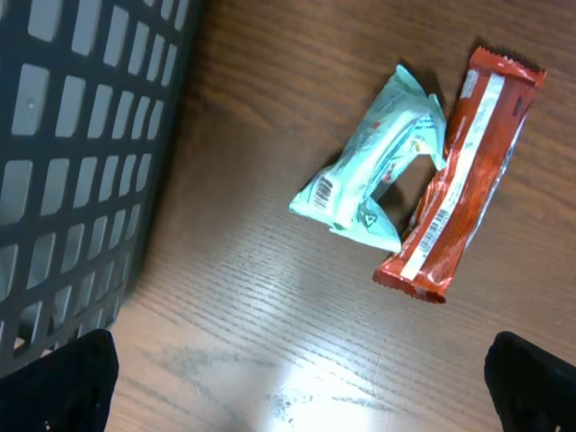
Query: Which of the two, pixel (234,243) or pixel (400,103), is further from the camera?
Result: pixel (234,243)
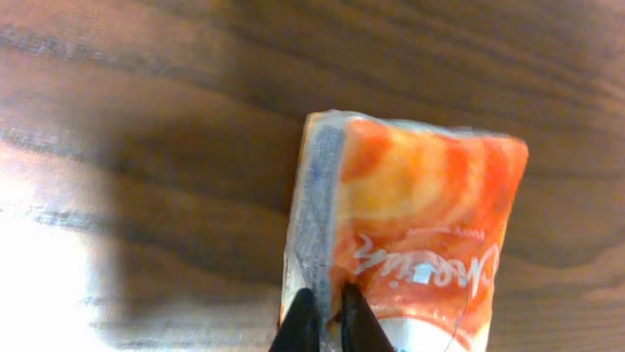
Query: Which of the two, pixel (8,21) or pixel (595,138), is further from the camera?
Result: pixel (595,138)
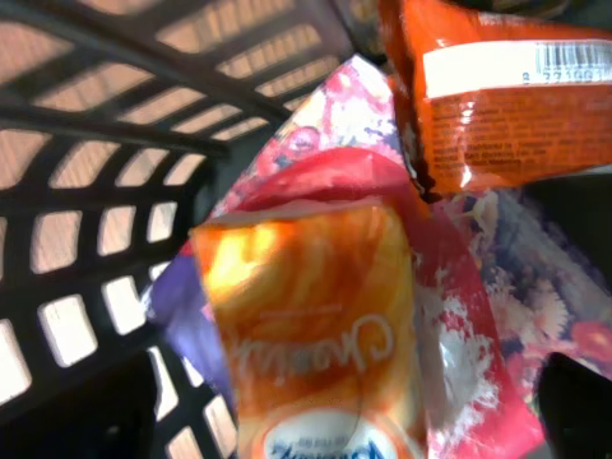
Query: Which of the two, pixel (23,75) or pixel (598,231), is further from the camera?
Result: pixel (598,231)
